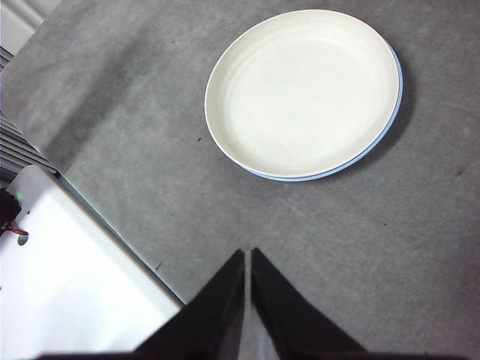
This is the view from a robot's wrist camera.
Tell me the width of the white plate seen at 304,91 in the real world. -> 7.7 inches
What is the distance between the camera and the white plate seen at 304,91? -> 15.1 inches
